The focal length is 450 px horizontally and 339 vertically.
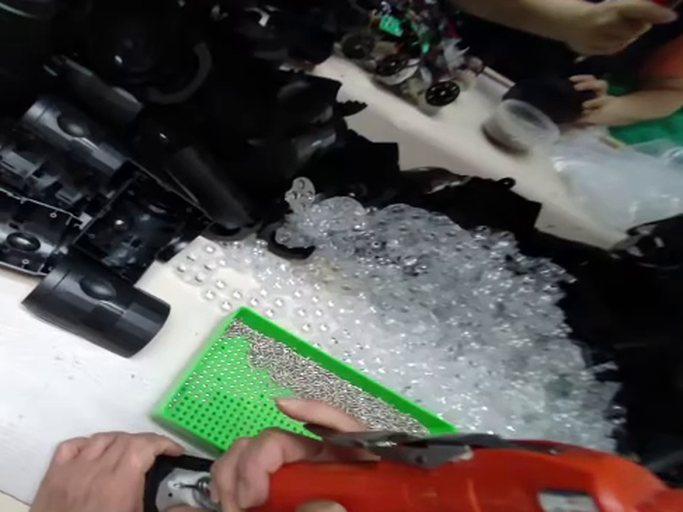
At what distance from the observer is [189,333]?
389mm

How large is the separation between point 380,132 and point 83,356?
2.304 ft

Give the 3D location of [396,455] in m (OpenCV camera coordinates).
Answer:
(0.020, 0.093, 0.175)

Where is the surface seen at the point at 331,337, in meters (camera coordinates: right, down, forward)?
(-0.007, 0.109, 0.489)

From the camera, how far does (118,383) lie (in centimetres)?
31.8

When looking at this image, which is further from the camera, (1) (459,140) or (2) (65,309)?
(1) (459,140)

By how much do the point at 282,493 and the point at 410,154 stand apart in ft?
2.50

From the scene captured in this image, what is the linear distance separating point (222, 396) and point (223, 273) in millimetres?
162

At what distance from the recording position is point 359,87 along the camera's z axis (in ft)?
2.79

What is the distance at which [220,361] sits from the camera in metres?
0.38

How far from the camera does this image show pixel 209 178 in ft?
1.40

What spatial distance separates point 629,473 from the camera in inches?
6.05

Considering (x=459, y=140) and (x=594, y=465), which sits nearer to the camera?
(x=594, y=465)

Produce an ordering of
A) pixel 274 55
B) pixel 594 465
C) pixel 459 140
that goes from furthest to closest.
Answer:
pixel 459 140 → pixel 274 55 → pixel 594 465

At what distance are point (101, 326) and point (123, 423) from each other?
0.10 metres

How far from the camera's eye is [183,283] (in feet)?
1.34

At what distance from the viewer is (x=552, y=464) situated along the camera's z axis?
15.1 centimetres

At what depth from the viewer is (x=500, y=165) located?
3.153 feet

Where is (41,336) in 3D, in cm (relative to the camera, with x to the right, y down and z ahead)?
(-22.2, 8.2, 29.6)

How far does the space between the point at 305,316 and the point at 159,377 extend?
0.19 m

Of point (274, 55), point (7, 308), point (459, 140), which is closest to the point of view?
point (7, 308)

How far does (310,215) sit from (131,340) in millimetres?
261
